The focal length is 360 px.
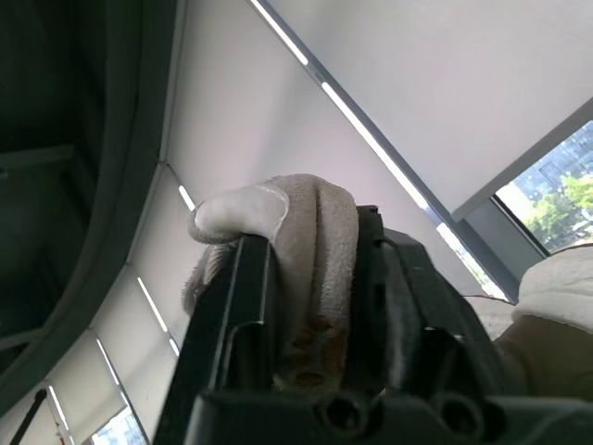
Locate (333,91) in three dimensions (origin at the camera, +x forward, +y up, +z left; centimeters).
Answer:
(113.8, 42.4, -11.5)

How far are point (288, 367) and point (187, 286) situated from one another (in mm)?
36

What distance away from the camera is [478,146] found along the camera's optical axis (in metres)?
0.850

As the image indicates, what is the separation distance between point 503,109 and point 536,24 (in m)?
0.166

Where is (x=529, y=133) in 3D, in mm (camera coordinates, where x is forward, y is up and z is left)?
(766, 200, -500)

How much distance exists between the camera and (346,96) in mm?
1119

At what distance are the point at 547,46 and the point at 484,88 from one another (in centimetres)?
13.5

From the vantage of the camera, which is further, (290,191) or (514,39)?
(514,39)

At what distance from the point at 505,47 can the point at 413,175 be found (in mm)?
375

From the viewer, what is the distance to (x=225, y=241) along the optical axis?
0.087 meters

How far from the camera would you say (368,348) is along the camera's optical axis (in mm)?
78

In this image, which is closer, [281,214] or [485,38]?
[281,214]

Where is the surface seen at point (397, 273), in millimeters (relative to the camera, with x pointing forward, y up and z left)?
(70, -9, -19)

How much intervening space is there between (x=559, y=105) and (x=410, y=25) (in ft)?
1.295

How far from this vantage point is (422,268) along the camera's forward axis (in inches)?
2.81

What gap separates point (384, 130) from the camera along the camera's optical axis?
1026 millimetres

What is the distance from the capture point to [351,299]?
78 mm

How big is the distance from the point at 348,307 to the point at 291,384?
2.2cm

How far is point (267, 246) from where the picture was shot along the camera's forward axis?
77mm

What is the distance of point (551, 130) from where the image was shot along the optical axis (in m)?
0.735

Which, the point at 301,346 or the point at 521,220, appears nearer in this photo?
the point at 301,346
